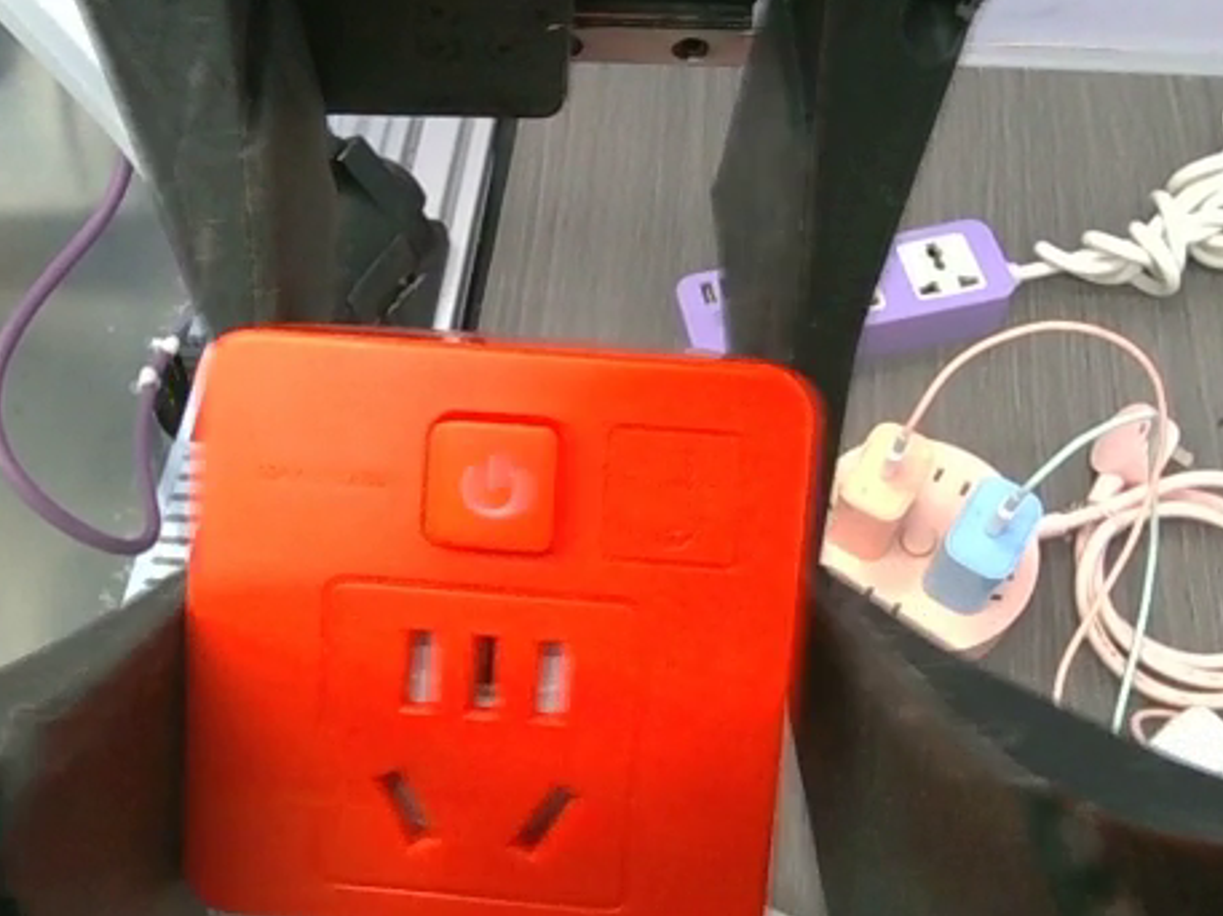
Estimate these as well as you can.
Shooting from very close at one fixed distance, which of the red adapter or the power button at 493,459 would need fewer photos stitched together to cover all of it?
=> The power button.
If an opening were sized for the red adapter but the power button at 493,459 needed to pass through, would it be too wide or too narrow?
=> Too wide.
